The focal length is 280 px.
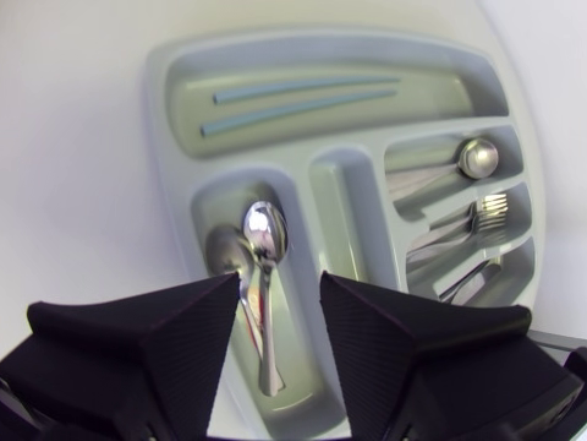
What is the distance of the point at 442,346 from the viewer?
0.047 metres

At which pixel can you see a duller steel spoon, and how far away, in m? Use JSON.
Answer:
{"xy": [224, 250], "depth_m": 0.162}

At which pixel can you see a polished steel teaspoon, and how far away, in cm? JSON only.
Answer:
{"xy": [264, 233], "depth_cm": 16.4}

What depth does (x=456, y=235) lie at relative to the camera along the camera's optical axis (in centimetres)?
25.0

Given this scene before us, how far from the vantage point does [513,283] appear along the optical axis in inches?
9.89

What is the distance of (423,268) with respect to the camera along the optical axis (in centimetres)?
22.7

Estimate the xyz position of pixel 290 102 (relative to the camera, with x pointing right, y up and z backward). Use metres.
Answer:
(-0.002, 0.086, -0.191)

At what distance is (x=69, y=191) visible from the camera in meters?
0.135

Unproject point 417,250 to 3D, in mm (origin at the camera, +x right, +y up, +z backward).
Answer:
(110, -27, -229)

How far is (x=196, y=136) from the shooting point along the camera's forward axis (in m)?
0.165

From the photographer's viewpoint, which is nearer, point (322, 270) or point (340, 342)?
point (340, 342)

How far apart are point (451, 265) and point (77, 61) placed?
35.5 cm

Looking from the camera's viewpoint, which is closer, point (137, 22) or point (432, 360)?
point (432, 360)

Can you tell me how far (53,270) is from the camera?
0.422ft

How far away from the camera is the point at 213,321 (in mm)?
97

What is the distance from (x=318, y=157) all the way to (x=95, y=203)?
141 mm

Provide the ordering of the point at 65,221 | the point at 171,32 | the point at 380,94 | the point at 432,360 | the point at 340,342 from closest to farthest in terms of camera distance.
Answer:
the point at 432,360 < the point at 340,342 < the point at 65,221 < the point at 171,32 < the point at 380,94

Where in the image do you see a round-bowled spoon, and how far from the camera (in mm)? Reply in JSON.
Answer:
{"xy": [472, 157], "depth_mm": 247}

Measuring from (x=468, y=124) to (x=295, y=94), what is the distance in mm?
149

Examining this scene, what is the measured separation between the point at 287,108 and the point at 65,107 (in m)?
0.164
